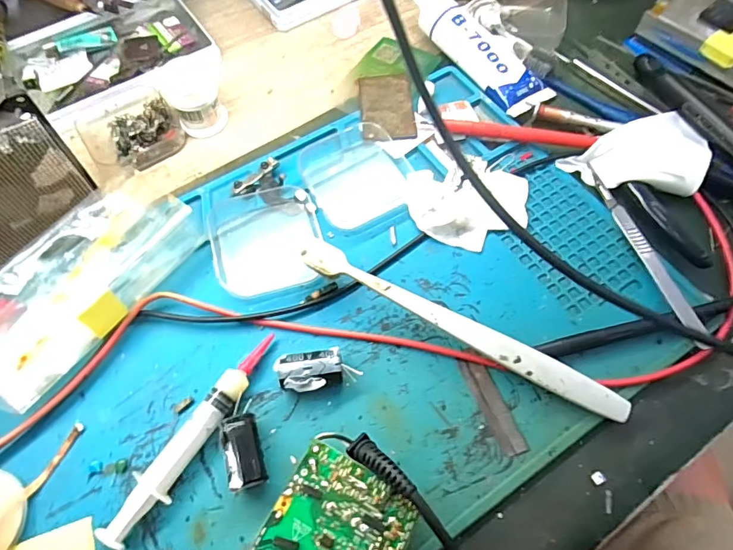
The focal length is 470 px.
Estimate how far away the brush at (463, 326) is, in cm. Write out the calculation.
Opposite edges: (303, 247), (629, 414)
Real size across the view ~ 19.2 cm
Size in pixels = sqrt((629 - 303)**2 + (414 - 247)**2) = 366 px
Distance = focal length * real size / size in pixels = 470 * 19.2 / 366 = 24.7 cm
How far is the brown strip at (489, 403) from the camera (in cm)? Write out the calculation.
Opposite edges: (470, 362), (517, 455)
Real size across the view ~ 5.4 cm
Size in pixels = sqrt((517 - 470)**2 + (455 - 362)**2) = 104 px
Distance = focal length * real size / size in pixels = 470 * 5.4 / 104 = 24.4 cm
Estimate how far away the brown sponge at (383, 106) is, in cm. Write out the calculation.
Opposite edges: (394, 75), (394, 139)
Real size across the view ~ 4.5 cm
Size in pixels = 139 - 75 = 64 px
Distance = focal length * real size / size in pixels = 470 * 4.5 / 64 = 33.0 cm
